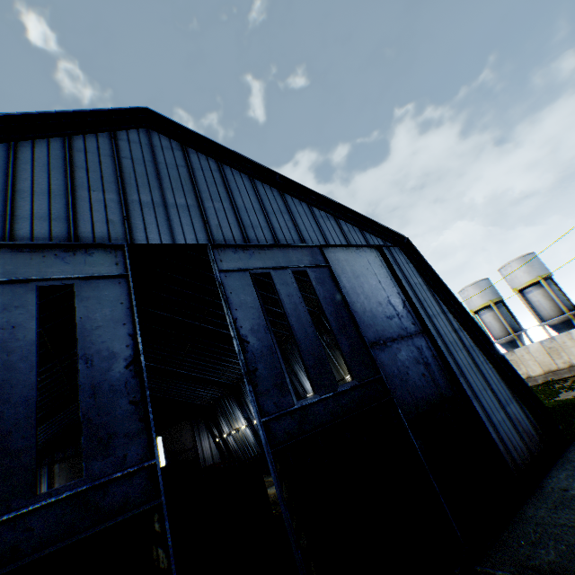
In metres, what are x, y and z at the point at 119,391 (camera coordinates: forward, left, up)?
(6.14, 3.58, -2.21)

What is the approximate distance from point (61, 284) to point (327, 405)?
7385mm

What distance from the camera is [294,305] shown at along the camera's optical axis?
9500mm

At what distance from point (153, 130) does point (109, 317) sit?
8071 millimetres

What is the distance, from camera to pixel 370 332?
10641 millimetres

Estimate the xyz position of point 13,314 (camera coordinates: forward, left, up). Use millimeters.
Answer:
(6008, 5717, -554)

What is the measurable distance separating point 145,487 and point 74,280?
4.84 meters

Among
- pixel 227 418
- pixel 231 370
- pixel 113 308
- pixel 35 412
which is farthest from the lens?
pixel 227 418

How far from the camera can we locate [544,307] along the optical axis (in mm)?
32406

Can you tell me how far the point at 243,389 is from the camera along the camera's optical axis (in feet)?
114

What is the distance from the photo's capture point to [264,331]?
334 inches

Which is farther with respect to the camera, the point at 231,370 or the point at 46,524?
the point at 231,370

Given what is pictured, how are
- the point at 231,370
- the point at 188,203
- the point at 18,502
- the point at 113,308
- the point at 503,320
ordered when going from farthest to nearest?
the point at 503,320
the point at 231,370
the point at 188,203
the point at 113,308
the point at 18,502

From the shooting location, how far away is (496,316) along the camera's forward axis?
3659 centimetres

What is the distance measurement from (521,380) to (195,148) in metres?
17.2

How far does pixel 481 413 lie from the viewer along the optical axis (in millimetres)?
11062

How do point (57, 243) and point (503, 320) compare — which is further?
point (503, 320)

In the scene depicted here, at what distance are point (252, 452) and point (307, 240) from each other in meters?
36.1

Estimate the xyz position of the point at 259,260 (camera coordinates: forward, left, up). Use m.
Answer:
(9.82, 0.97, 0.91)

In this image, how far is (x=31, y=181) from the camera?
7.86m

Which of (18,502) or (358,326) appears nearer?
(18,502)

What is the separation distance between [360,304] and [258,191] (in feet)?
20.5

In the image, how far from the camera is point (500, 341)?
36.3m
